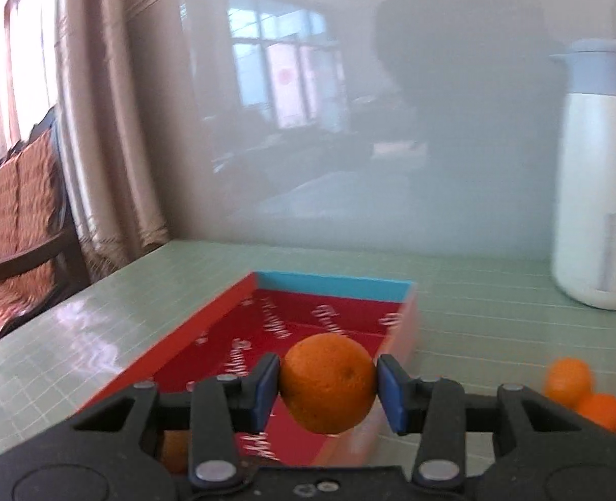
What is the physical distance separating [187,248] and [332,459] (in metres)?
0.56

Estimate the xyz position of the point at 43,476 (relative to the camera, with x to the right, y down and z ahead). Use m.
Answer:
(-0.046, 0.037, 0.044)

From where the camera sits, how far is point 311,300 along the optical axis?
35.2cm

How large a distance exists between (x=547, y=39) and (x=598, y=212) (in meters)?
0.22

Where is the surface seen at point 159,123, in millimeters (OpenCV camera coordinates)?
(-307, -262, 708)

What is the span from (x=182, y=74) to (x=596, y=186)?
0.67 meters

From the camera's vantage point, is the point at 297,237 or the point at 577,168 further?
the point at 297,237

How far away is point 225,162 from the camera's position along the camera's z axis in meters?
0.65

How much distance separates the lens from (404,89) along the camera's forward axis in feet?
1.45

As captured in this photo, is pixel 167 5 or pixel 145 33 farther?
pixel 145 33

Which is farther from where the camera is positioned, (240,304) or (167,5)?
(167,5)

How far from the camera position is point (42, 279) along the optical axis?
33.85 inches

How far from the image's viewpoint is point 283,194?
603mm

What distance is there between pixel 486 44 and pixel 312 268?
363 mm

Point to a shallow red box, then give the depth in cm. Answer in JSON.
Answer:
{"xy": [316, 318], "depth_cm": 35.5}

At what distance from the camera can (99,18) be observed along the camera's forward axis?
23.14 inches

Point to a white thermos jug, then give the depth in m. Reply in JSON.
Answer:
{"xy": [613, 180], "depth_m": 0.247}

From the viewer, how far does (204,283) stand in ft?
1.65

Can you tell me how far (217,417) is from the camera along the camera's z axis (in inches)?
2.87

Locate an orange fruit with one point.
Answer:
(174, 451)
